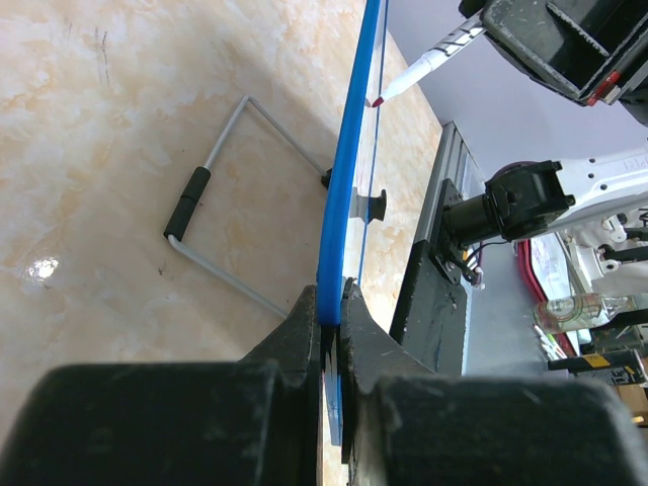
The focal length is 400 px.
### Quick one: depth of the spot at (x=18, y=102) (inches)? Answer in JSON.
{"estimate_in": 7.3}

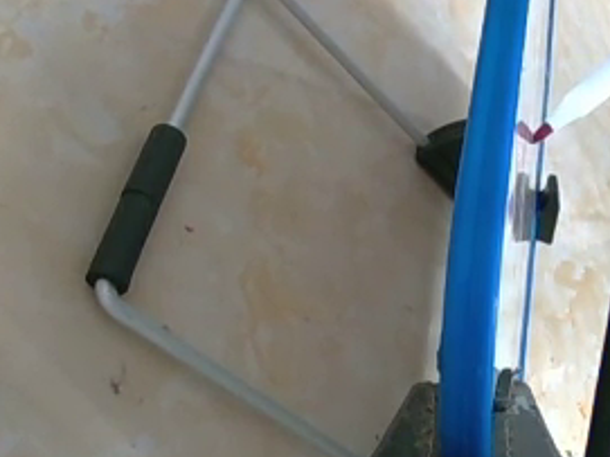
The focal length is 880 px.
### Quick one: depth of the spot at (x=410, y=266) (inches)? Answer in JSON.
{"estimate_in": 13.2}

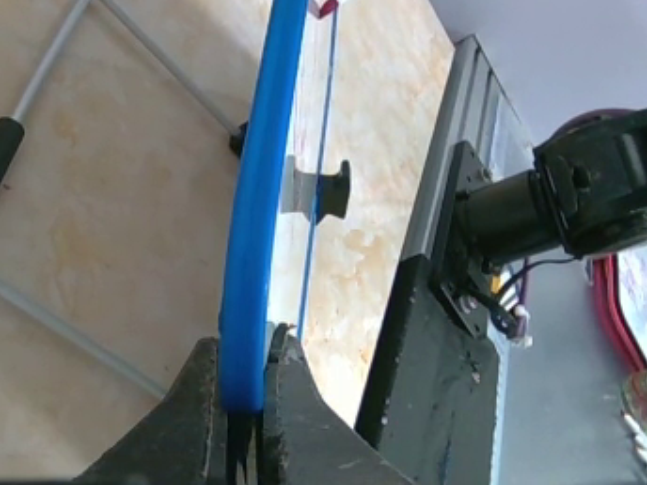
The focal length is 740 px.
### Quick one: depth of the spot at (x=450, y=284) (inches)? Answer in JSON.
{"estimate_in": 20.5}

